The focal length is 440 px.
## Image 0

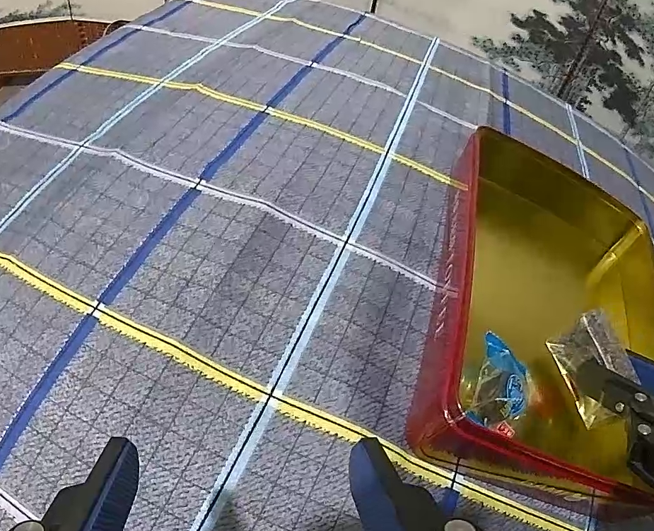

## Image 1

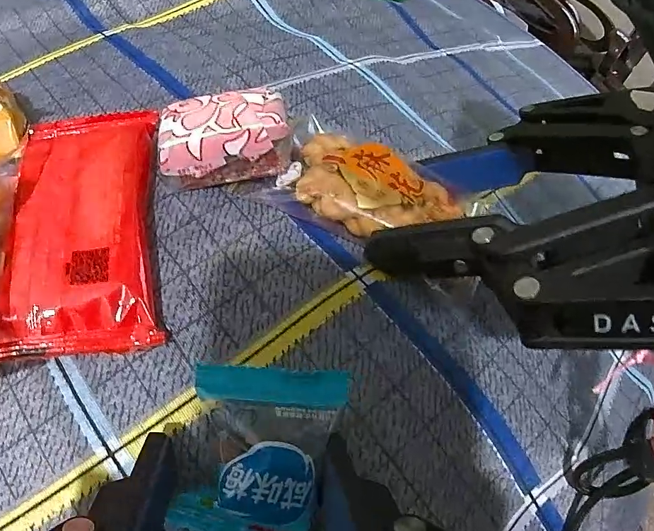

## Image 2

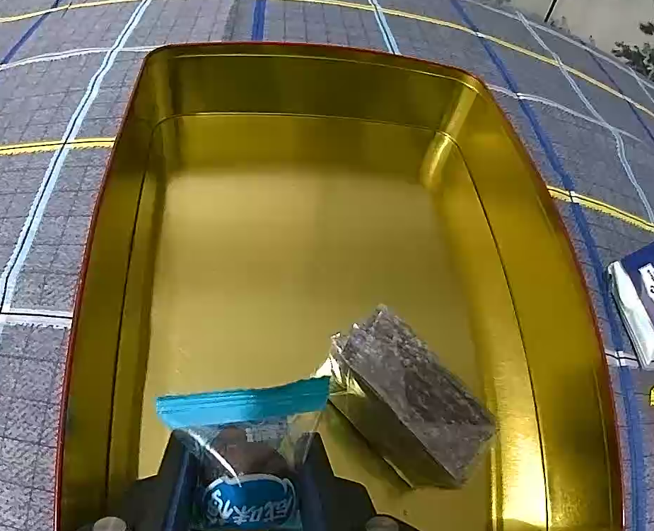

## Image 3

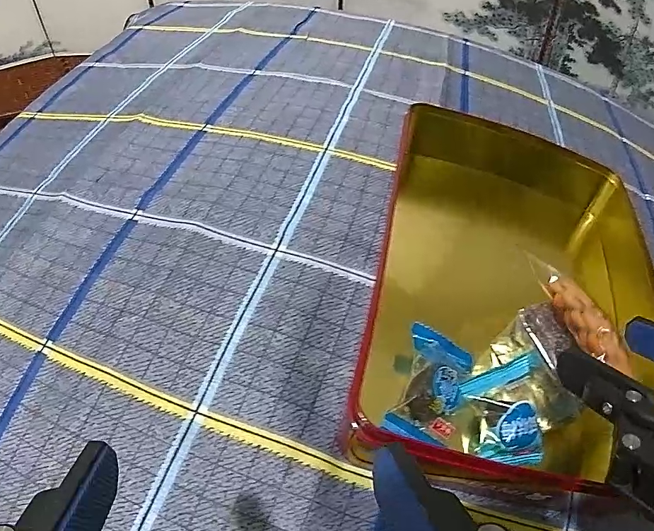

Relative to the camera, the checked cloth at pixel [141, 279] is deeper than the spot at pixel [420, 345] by 0.032 meters.
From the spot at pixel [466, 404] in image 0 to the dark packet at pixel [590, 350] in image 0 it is 0.081 meters.
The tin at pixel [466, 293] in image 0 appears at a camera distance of 0.199 meters.
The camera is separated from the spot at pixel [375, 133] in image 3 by 0.349 meters.
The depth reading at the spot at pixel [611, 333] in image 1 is 0.088 meters.
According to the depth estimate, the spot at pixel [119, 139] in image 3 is 0.331 meters from the camera.
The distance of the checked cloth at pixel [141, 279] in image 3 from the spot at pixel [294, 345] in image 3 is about 0.101 meters.
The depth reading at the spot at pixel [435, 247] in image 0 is 0.284 meters.
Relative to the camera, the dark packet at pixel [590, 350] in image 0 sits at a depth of 0.208 meters.
